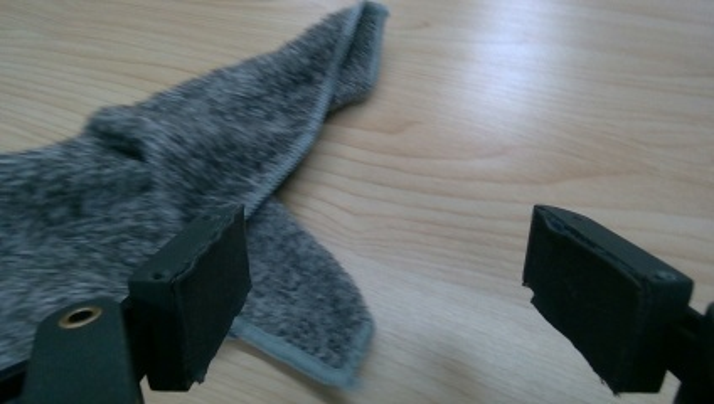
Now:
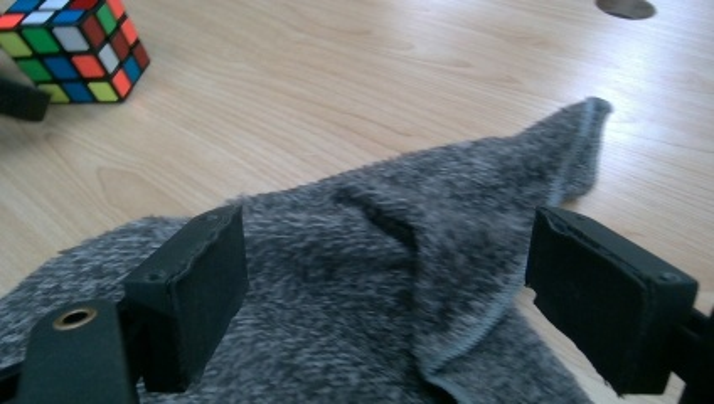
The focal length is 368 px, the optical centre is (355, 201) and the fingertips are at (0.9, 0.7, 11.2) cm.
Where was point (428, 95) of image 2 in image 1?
[229, 32]
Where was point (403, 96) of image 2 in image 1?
[202, 37]
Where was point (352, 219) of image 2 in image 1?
[76, 145]
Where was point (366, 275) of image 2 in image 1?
[117, 204]
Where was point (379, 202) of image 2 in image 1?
[111, 126]
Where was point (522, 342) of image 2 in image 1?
[281, 235]
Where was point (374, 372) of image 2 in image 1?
[114, 293]
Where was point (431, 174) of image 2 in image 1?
[197, 96]
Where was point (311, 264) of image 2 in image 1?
[44, 202]
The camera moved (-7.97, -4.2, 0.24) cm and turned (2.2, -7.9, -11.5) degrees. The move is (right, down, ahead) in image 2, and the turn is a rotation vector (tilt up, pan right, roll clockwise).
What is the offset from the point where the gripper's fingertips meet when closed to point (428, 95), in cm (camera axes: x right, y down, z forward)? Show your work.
Match in image 1: (229, 32)
Lens distortion: small
Without the rotation = (229, 32) rotated by (-2.2, 7.9, 11.5) degrees = (317, 38)
Disparity in x = 317 - 428 = -111 px
Pixels from centre = 317 - 355 = -38 px
Depth = (focal length · move right - pixels from centre · move ahead) / disparity = (368 · (-7.97) - (-38) · 0.24) / (-111) = (-2932.96 - (-9.12)) / (-111) = -2923.84 / (-111) = 26.3 cm
Right of the camera = (x - centre x) · depth / focal length = (428 - 355) · 26.3 / 368 = 5.2 cm
Down from the camera = (y - centre y) · depth / focal length = (95 - 201) · 26.3 / 368 = -7.6 cm
From the fingertips = (right, down, depth) - fingertips = (5.2, -7.6, 26.3) - (0.9, 0.7, 11.2) = (4.3, -8.3, 15.1) cm
If I closed now, would that point be between the fingertips? no
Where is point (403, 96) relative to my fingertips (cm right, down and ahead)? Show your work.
Match in image 1: (202, 37)
Lens distortion: small
Without the rotation = (202, 37) rotated by (-2.2, 7.9, 11.5) degrees = (292, 39)
Disparity in x = 292 - 403 = -111 px
Pixels from centre = 292 - 355 = -63 px
Depth = (focal length · move right - pixels from centre · move ahead) / disparity = (368 · (-7.97) - (-63) · 0.24) / (-111) = (-2932.96 - (-15.12)) / (-111) = -2917.84 / (-111) = 26.3 cm
Right of the camera = (x - centre x) · depth / focal length = (403 - 355) · 26.3 / 368 = 3.4 cm
Down from the camera = (y - centre y) · depth / focal length = (96 - 201) · 26.3 / 368 = -7.5 cm
From the fingertips = (right, down, depth) - fingertips = (3.4, -7.5, 26.3) - (0.9, 0.7, 11.2) = (2.5, -8.2, 15.1) cm
If I closed now, would that point be between the fingertips? no
